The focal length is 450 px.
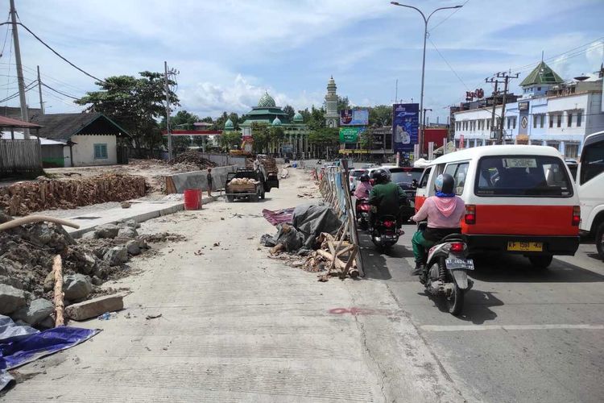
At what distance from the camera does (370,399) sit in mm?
3613

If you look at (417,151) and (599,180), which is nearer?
(599,180)

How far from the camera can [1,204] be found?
14.2m

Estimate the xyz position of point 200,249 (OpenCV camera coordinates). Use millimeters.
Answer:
(-2297, 1081, 10242)

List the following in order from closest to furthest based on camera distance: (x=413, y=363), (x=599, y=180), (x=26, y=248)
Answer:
1. (x=413, y=363)
2. (x=26, y=248)
3. (x=599, y=180)

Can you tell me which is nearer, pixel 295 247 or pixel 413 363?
pixel 413 363

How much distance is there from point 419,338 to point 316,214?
16.0 feet

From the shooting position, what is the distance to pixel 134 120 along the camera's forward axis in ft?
162

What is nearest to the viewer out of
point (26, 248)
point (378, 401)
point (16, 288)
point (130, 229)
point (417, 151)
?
point (378, 401)

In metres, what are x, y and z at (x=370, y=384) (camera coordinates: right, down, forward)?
(0.58, 1.56, 3.86)

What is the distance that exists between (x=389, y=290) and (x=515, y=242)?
2.07 metres

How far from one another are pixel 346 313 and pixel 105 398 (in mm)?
2936

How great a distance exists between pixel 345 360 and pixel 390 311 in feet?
5.21

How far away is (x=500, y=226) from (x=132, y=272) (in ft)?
20.4

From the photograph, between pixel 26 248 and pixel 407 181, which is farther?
pixel 407 181

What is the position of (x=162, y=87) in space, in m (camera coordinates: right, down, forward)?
(-14.91, -12.16, 48.47)

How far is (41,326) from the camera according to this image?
17.2 feet

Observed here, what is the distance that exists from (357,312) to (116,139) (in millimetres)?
40651

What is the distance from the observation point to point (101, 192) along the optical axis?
1973 centimetres

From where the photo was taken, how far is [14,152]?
21.6 metres

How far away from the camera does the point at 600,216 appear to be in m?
8.95

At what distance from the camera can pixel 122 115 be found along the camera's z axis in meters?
48.7

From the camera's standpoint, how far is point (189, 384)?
3.85 m
